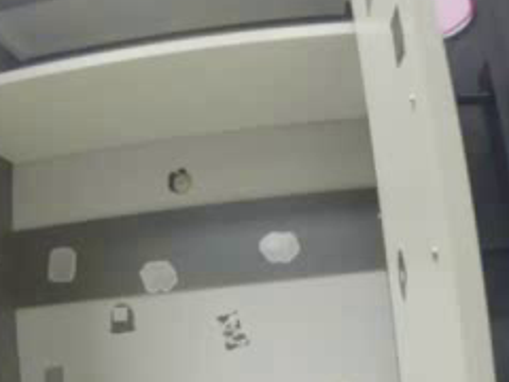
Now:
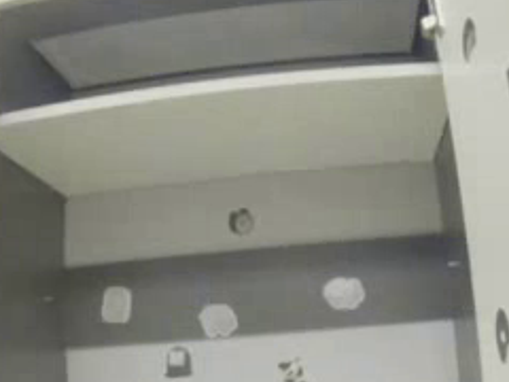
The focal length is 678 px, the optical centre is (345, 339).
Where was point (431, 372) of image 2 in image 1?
[365, 322]
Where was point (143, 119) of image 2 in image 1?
[76, 87]
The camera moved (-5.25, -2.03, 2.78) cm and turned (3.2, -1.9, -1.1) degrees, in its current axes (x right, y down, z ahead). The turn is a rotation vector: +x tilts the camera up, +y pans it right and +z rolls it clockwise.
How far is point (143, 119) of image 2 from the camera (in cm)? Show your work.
Same point in image 1: (76, 87)
Lens distortion: too large to triangulate
Depth by eye ≈ 61.1 cm
